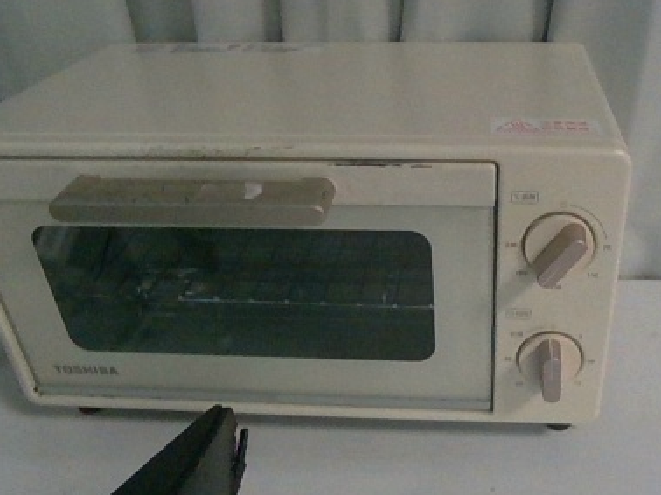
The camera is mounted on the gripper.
In the real world, the longest dimension of the handle is about fourteen centimetres.
In camera coordinates, the handle has a depth of thirty-three centimetres.
